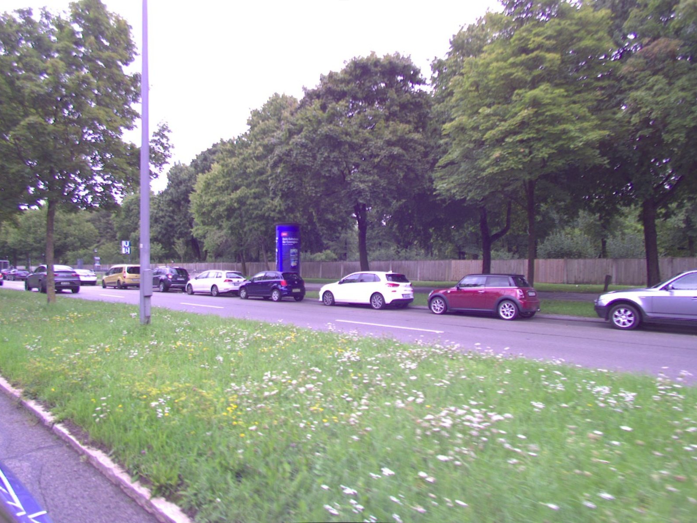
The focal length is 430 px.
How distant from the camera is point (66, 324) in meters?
9.05

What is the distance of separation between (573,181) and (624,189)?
238 inches

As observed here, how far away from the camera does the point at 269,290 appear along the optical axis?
2063cm

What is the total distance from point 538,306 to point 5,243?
9201cm

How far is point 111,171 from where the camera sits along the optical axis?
11304mm

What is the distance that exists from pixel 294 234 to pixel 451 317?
13.0 meters

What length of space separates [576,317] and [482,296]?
9.83 feet

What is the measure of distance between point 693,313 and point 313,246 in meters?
51.0

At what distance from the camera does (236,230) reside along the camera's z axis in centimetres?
3559

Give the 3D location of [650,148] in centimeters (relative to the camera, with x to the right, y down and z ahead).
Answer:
(1128, -408, 1628)

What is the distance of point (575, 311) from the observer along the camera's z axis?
1462 centimetres

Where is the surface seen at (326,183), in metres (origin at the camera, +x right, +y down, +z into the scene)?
(-1.03, -3.64, 20.90)

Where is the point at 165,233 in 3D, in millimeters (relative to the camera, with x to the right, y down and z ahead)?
(-29851, -4433, 70800)

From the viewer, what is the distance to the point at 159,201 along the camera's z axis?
70184 millimetres

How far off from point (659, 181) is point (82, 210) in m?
19.9

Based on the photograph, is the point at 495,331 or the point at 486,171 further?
the point at 486,171

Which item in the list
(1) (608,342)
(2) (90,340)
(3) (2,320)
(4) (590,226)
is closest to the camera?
(2) (90,340)

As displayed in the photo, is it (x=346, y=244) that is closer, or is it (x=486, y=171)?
(x=486, y=171)

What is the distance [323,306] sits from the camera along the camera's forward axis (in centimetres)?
1917

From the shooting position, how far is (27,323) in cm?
948

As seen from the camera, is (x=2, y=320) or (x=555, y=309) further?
(x=555, y=309)

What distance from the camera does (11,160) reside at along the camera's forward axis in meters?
11.2

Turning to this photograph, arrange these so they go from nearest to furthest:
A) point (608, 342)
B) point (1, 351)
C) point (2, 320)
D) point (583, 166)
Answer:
1. point (1, 351)
2. point (608, 342)
3. point (2, 320)
4. point (583, 166)
